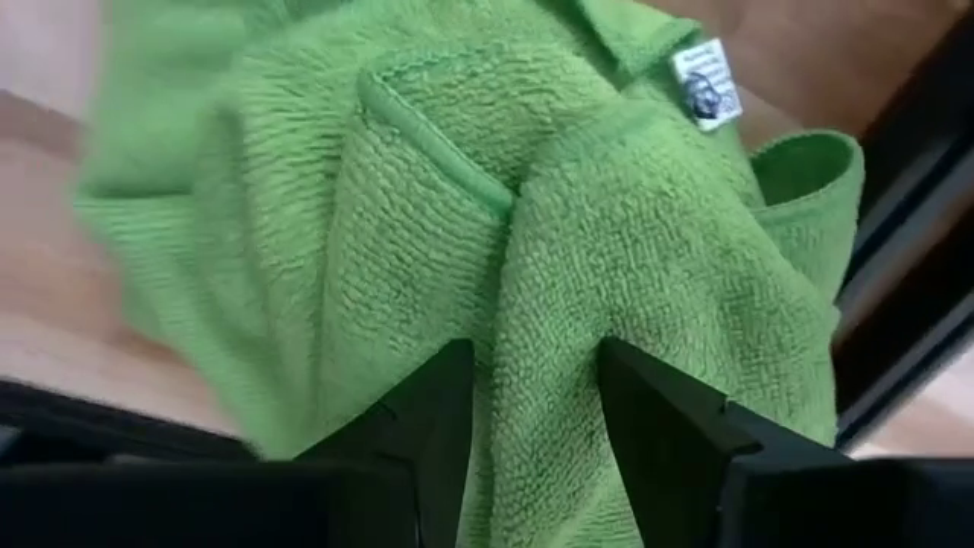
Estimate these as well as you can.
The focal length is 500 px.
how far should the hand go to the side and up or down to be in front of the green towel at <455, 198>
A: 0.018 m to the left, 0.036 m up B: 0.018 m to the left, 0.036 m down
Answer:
A: 0.018 m to the left, 0.036 m up
